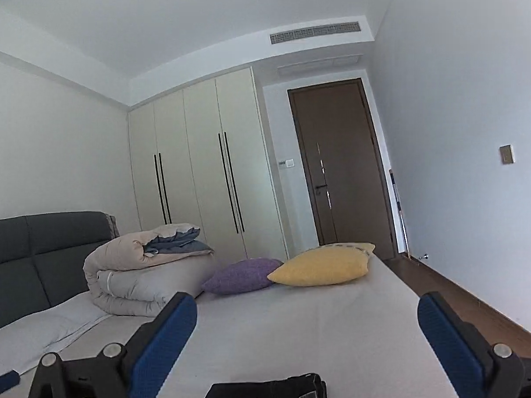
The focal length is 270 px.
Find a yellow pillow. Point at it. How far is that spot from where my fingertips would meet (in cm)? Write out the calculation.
Where the fingertips would meet: at (307, 288), depth ≈ 12.9 cm
Yellow pillow: at (336, 263), depth ≈ 109.4 cm
Forward = object depth - fingertip depth = 109.4 - 12.9 = 96.5 cm
Right of the fingertips ≈ 12.3 cm
Down from the fingertips ≈ 16.9 cm
Distance = √(forward² + right² + down²) = √(96.5² + 12.3² + 16.9²) = 98.7 cm
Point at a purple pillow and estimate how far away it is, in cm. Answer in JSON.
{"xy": [245, 275], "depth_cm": 127.6}
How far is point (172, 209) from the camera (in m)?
2.762
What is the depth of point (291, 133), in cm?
300.4
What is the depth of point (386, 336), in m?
0.642
